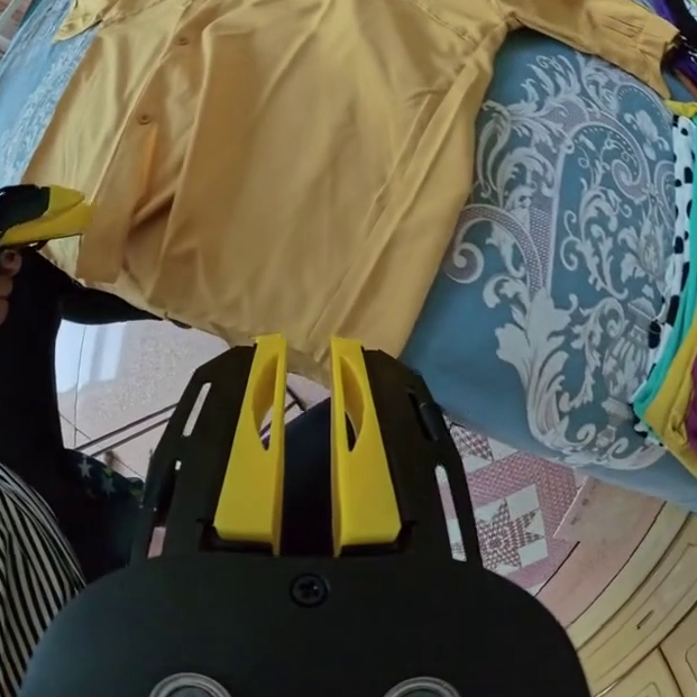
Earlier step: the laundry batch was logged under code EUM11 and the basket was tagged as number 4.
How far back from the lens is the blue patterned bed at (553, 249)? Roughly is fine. 9 in
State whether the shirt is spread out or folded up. Spread out
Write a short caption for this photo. Gripper facing a garment on a bed
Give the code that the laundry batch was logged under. The laundry batch was logged under code EUM11.
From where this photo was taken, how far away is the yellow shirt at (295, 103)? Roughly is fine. 9 in
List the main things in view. Yellow shirt, blue patterned bedspread, stacked fabrics, black and yellow grippers, tiled floor
